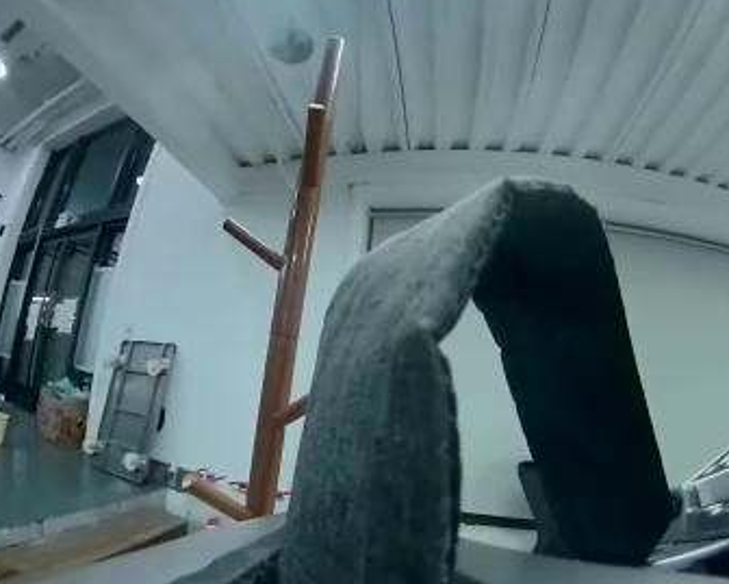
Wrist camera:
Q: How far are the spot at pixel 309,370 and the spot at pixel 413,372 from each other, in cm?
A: 211.8 cm
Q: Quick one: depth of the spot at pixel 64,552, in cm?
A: 83.8 cm
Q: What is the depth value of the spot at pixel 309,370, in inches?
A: 82.8 in
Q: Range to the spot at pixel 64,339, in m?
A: 3.012 m
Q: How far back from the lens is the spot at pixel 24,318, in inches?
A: 129.8 in
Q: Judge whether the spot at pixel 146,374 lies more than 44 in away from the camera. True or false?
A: true
